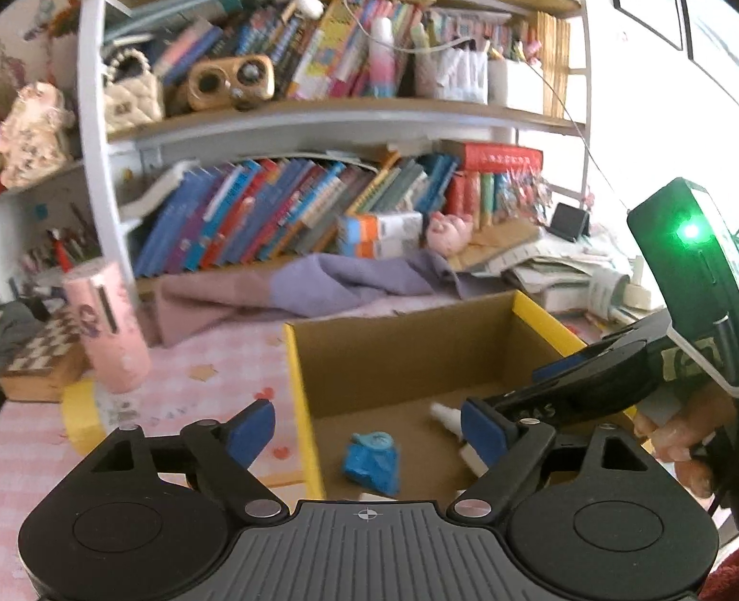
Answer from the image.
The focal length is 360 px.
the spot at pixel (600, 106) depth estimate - 56.4 cm
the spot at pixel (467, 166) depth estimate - 69.1 cm
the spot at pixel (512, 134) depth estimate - 85.4 cm
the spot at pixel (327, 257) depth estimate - 58.4 cm
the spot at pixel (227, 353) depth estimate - 46.2 cm
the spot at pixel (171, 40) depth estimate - 41.2 cm
